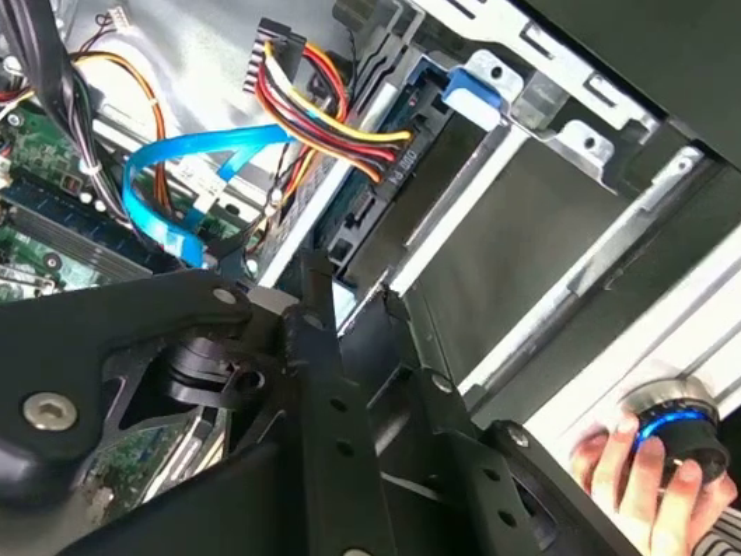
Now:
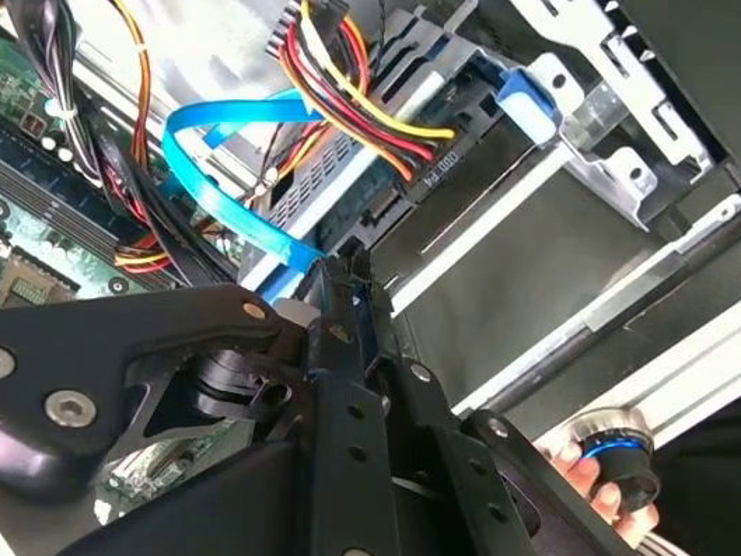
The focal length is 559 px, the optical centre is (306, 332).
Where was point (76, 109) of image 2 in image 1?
[100, 164]
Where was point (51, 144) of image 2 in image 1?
[88, 198]
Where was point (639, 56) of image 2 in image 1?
[560, 40]
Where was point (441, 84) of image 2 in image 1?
[395, 93]
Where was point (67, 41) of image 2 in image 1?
[85, 107]
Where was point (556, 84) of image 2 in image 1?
[495, 76]
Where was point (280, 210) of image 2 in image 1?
[285, 226]
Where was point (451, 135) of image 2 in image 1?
[407, 136]
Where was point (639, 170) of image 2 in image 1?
[592, 139]
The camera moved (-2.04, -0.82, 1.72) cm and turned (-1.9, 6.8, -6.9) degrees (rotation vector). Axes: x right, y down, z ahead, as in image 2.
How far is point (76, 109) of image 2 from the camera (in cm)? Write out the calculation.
Same point in image 1: (100, 164)
Lens distortion: small
Corrected for the turn = (100, 164) rotated by (1.9, -6.8, 6.9) degrees = (43, 105)
Parallax in x = 43 - 76 = -33 px
Pixels from centre = 43 - 306 = -263 px
Depth = (focal length * move right - pixels from centre * move ahead) / parallax = (559 * (-2.04) - (-263) * 1.72) / (-33) = (-1140.36 - (-452.36)) / (-33) = -688 / (-33) = 20.8 cm
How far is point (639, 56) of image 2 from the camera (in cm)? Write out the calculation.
Same point in image 1: (560, 40)
Lens distortion: small
Corrected for the turn = (560, 40) rotated by (1.9, -6.8, 6.9) degrees = (520, 59)
Parallax in x = 520 - 639 = -119 px
Pixels from centre = 520 - 306 = 214 px
Depth = (focal length * move right - pixels from centre * move ahead) / parallax = (559 * (-2.04) - 214 * 1.72) / (-119) = (-1140.36 - 368.08) / (-119) = -1508.44 / (-119) = 12.7 cm
